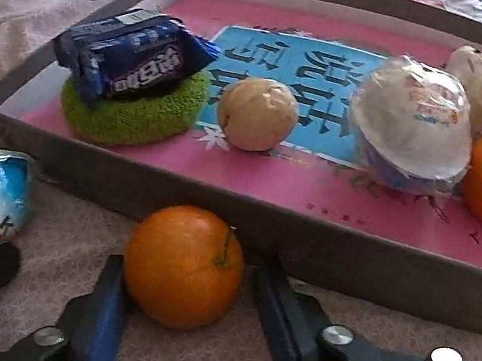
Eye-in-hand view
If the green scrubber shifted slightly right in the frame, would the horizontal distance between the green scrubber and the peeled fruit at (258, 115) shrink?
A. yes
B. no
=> A. yes
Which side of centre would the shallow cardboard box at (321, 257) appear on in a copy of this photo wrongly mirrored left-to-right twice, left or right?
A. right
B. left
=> A. right
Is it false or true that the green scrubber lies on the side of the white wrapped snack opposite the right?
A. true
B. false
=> A. true
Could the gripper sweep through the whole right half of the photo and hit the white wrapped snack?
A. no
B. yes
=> B. yes
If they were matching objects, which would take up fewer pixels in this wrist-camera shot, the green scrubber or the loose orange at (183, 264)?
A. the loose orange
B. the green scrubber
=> B. the green scrubber
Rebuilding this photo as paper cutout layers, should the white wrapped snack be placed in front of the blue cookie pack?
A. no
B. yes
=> B. yes
